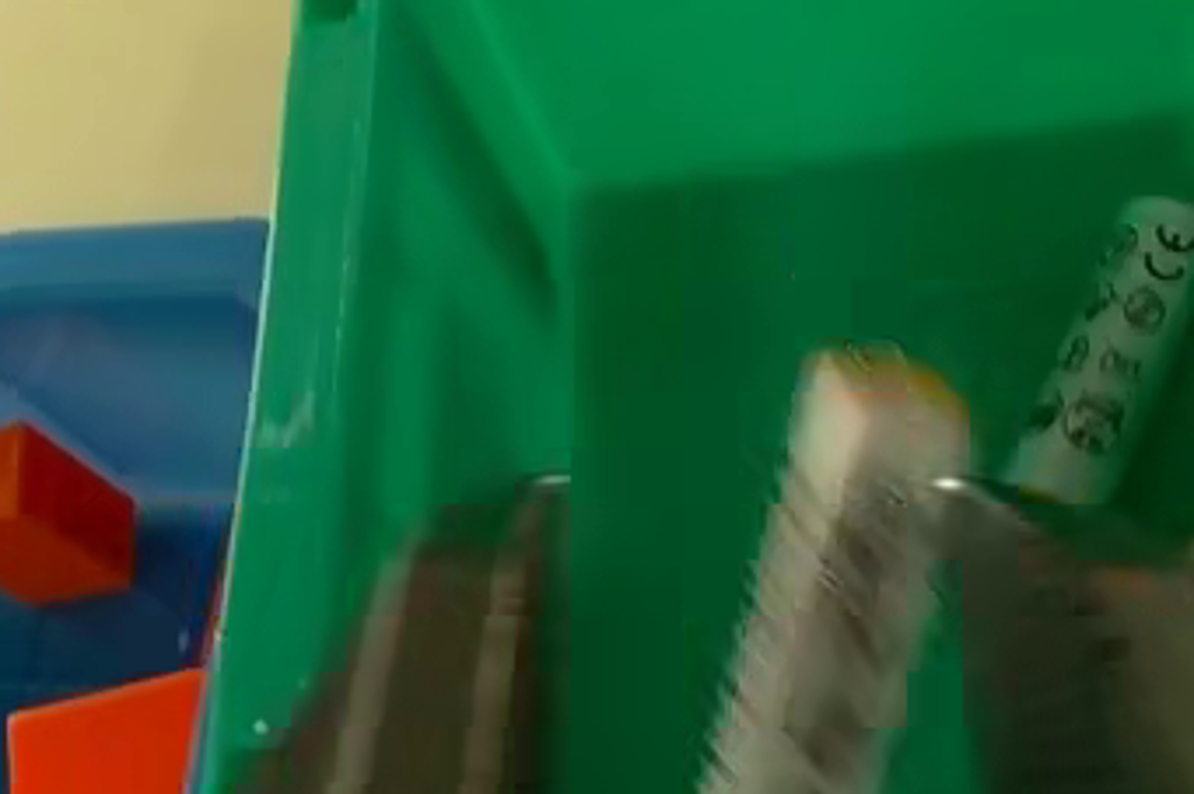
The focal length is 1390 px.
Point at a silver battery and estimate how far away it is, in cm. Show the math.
Location: (1111, 362)
Edges: (1069, 332), (1165, 374)
Size in the image = sqrt((1165 - 1069)**2 + (374 - 332)**2) = 105 px
True size ~ 1.3 cm
Distance = focal length * true size / size in the image = 1390 * 1.3 / 105 = 17.2 cm
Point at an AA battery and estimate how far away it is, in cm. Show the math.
Location: (877, 431)
Edges: (743, 624), (913, 667)
Size in the image = sqrt((913 - 743)**2 + (667 - 624)**2) = 175 px
True size ~ 1.5 cm
Distance = focal length * true size / size in the image = 1390 * 1.5 / 175 = 11.9 cm
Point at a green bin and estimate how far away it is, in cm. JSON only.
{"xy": [628, 187], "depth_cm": 21.9}
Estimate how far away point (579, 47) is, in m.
0.196
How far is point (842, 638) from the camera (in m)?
0.120
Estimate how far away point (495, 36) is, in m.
0.193
